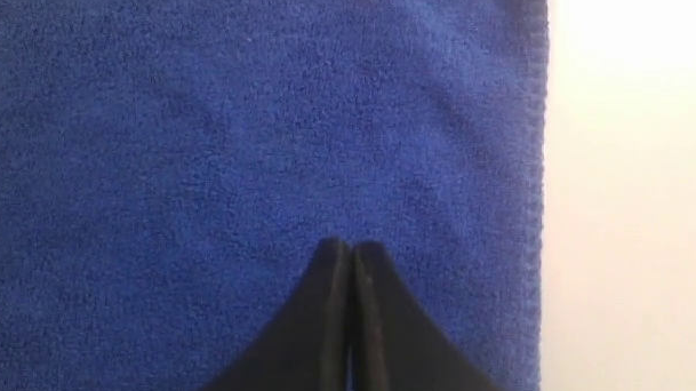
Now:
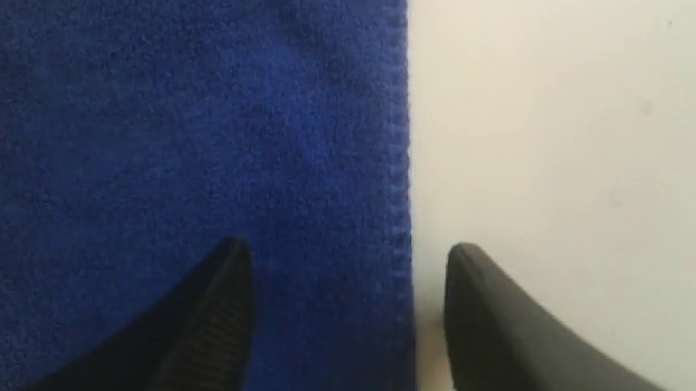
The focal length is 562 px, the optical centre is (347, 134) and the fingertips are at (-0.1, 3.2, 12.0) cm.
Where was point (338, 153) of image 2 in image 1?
[482, 230]
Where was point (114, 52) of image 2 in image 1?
[298, 121]
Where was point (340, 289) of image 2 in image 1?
[480, 349]
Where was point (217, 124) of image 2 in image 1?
[380, 191]
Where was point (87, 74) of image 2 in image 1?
[275, 137]
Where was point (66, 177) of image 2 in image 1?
[252, 223]
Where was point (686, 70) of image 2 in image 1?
out of view
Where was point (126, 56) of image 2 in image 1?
[308, 126]
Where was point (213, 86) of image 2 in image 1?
[378, 159]
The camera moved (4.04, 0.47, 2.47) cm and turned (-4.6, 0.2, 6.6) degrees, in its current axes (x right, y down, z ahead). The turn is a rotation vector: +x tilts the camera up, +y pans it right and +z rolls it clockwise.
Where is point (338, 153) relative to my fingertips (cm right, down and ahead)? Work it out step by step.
In image 1: (482, 230)
Lens distortion: small
Corrected for the turn = (482, 230) rotated by (4.6, -0.2, -6.6) degrees = (486, 168)
Parallax in x = 486 - 338 = 148 px
Pixels from centre = 486 - 347 = 139 px
Depth = (focal length × move right - pixels from centre × move ahead) / parallax = (562 × 4.04 - 139 × 2.47) / 148 = (2270.48 - 343.33) / 148 = 1927.15 / 148 = 13.0 cm
Right of the camera = (x - centre x) × depth / focal length = (338 - 347) × 13.0 / 562 = -0.2 cm
Down from the camera = (y - centre y) × depth / focal length = (153 - 134) × 13.0 / 562 = 0.4 cm
From the fingertips = (right, down, depth) - fingertips = (-0.2, 0.4, 13.0) - (-0.1, 3.2, 12.0) = (-0.1, -2.8, 1.0) cm
Between the fingers? no
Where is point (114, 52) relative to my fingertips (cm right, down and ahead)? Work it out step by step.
In image 1: (298, 121)
Lens distortion: small
Corrected for the turn = (298, 121) rotated by (4.6, -0.2, -6.6) degrees = (292, 82)
Parallax in x = 292 - 114 = 178 px
Pixels from centre = 292 - 347 = -55 px
Depth = (focal length × move right - pixels from centre × move ahead) / parallax = (562 × 4.04 - (-55) × 2.47) / 178 = (2270.48 - (-135.85)) / 178 = 2406.33 / 178 = 13.5 cm
Right of the camera = (x - centre x) × depth / focal length = (114 - 347) × 13.5 / 562 = -5.6 cm
Down from the camera = (y - centre y) × depth / focal length = (52 - 134) × 13.5 / 562 = -2.0 cm
From the fingertips = (right, down, depth) - fingertips = (-5.6, -2.0, 13.5) - (-0.1, 3.2, 12.0) = (-5.5, -5.2, 1.5) cm
Between the fingers? no
